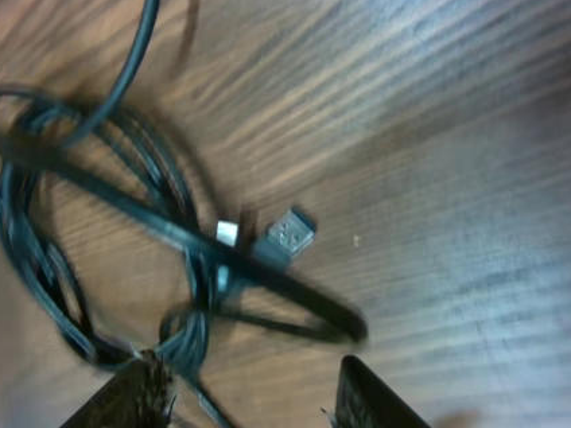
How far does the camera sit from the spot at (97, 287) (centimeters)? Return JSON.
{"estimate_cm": 22}
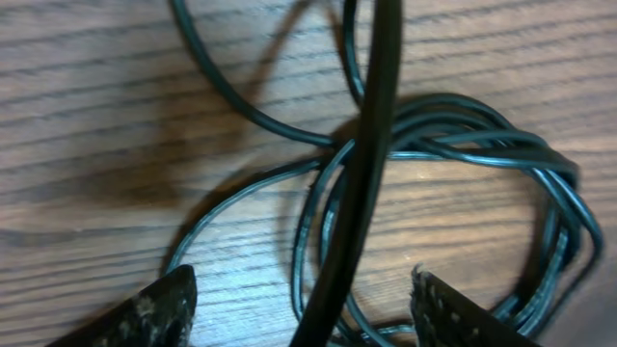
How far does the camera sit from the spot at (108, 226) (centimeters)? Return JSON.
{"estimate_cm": 11}
